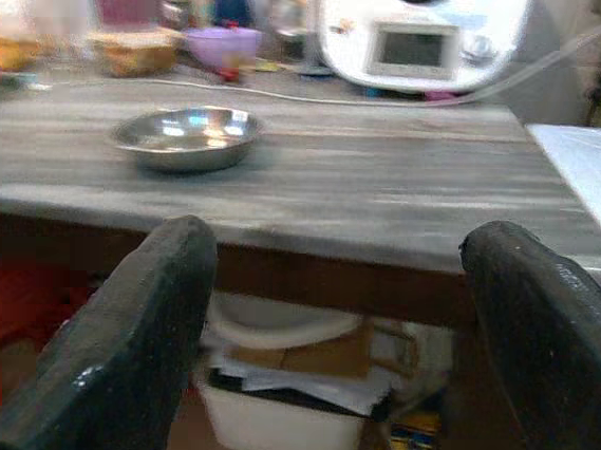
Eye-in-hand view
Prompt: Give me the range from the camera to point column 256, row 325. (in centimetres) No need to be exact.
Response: 80 centimetres

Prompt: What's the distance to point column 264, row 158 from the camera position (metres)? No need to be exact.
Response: 0.41 metres

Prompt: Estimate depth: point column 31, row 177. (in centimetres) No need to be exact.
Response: 37 centimetres

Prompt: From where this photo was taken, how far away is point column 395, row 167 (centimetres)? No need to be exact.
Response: 39 centimetres

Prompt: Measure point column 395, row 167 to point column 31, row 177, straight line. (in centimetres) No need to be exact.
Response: 32 centimetres

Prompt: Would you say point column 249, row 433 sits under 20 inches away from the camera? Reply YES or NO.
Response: NO

